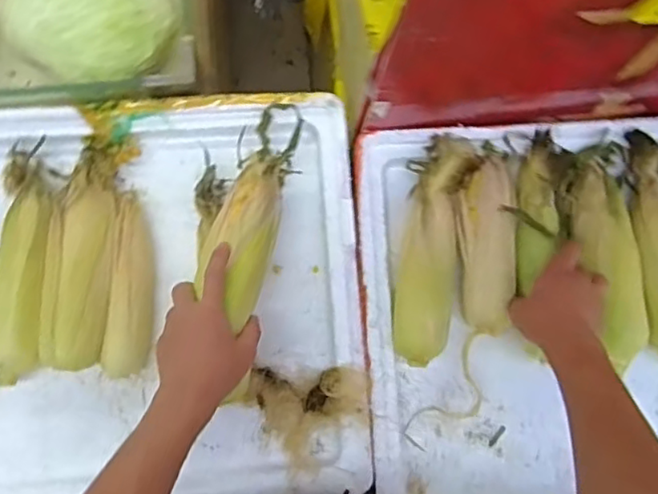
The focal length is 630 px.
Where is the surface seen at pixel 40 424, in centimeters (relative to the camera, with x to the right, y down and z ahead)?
(-31.3, 19.3, 66.6)

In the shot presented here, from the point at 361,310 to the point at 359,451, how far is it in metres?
0.149

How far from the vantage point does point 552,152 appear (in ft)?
2.362

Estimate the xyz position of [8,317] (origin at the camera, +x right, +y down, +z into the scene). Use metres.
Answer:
(-0.334, 0.074, 0.637)

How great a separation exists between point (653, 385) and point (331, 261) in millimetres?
377

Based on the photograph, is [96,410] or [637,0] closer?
[637,0]

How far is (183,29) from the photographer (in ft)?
2.380

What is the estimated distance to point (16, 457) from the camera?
0.652 m

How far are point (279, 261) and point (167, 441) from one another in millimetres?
284

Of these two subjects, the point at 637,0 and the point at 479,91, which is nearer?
the point at 637,0

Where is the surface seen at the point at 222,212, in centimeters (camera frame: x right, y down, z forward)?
(-11.2, -3.6, 65.4)

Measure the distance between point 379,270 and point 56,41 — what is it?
439 mm

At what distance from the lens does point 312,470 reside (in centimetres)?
66.4

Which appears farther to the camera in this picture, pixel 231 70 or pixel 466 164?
pixel 231 70

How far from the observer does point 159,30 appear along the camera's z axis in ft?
2.320

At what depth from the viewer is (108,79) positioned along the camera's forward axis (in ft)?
2.305

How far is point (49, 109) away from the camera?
712mm

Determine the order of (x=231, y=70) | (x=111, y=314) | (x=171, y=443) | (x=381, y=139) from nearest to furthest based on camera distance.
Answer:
(x=171, y=443) < (x=111, y=314) < (x=381, y=139) < (x=231, y=70)

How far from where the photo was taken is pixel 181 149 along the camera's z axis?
0.725m

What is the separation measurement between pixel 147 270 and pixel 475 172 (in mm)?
384

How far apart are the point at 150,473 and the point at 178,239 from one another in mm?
328

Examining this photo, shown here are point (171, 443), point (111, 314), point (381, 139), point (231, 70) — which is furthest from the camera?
point (231, 70)

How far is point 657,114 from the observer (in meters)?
0.750
